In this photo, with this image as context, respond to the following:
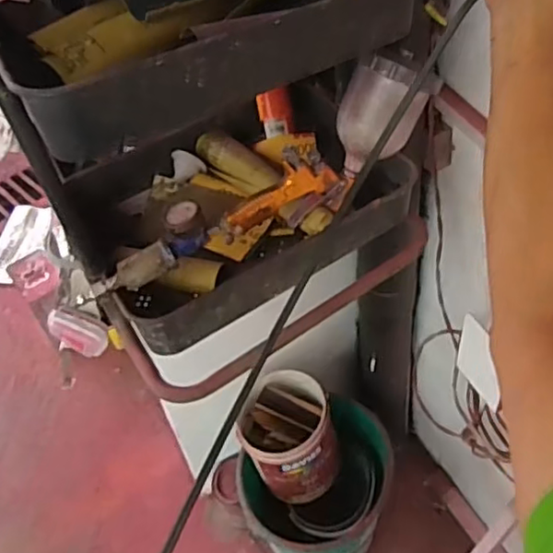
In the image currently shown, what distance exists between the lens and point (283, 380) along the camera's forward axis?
1272 mm

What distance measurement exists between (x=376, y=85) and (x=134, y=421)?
4.182 ft

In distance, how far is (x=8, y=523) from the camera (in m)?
1.645

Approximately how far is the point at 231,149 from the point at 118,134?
1.198ft

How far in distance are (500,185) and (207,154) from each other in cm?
57.0

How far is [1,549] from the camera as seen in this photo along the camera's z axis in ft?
5.268

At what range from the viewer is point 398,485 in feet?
5.003

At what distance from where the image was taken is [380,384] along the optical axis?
1.379m

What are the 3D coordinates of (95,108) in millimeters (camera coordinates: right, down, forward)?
(-140, -136, 486)

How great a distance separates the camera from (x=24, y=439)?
5.724 feet

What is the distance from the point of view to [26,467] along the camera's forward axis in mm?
1706

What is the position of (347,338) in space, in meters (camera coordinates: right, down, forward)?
(0.165, 0.121, 1.410)

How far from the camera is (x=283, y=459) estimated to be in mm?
1208

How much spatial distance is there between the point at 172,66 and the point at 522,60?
27.2 cm

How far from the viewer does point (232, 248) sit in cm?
79.5

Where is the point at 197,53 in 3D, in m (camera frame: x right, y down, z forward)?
(-0.064, -0.187, 0.499)
